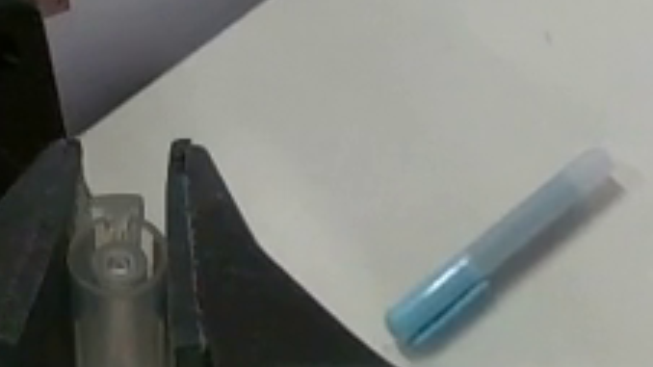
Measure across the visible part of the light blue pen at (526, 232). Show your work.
Actual size ≈ 11.7 cm
Edge pixels: (395, 339), (609, 166)
Size in the image = sqrt((609 - 395)^2 + (339 - 166)^2) = 275 px
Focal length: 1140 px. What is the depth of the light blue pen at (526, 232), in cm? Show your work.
Distance = focal length * actual size / size in the image = 1140 * 11.7 / 275 = 48.5 cm
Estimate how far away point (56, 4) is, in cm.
21.9
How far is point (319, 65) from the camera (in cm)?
64.3
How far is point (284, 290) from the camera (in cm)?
9.5
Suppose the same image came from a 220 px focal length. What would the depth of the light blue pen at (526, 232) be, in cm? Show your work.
Distance = focal length * actual size / size in the image = 220 * 11.7 / 275 = 9.4 cm
